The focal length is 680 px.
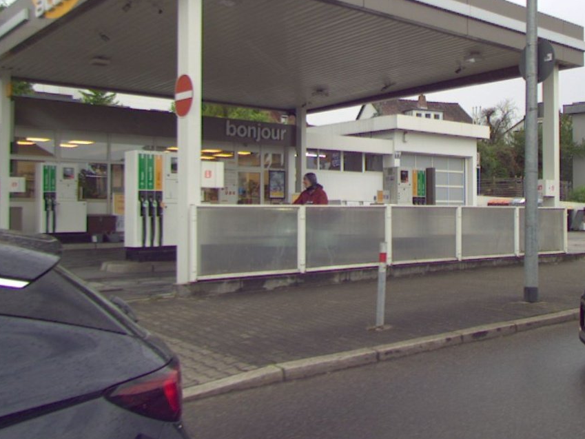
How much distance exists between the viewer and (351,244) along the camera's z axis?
1116 centimetres

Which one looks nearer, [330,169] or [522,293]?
[522,293]

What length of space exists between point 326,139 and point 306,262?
13543 millimetres

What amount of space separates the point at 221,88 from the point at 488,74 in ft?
24.5

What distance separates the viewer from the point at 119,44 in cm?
1481

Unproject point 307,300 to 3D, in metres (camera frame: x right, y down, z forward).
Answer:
(0.21, 1.02, 9.03)

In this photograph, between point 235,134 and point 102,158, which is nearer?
point 102,158

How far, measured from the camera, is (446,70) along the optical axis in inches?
685

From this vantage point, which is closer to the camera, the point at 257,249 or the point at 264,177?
the point at 257,249

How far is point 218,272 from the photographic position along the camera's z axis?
9636 mm

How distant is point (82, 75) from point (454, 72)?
9698mm

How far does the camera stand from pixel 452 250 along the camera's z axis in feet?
41.6

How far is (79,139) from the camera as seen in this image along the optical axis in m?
18.9

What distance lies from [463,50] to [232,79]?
20.9 ft

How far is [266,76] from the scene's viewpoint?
18.1 m

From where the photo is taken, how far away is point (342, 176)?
24.7 m

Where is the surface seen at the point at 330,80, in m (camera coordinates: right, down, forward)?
(1.07, -3.66, 18.61)

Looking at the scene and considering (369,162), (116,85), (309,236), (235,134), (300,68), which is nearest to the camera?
(309,236)

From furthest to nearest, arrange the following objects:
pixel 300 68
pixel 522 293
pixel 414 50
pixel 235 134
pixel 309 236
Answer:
pixel 235 134
pixel 300 68
pixel 414 50
pixel 309 236
pixel 522 293

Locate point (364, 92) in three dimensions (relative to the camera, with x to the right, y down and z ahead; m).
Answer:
(2.19, -3.67, 20.39)

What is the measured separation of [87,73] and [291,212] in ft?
31.1

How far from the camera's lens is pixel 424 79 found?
729 inches

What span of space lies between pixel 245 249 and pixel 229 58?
7.50 meters
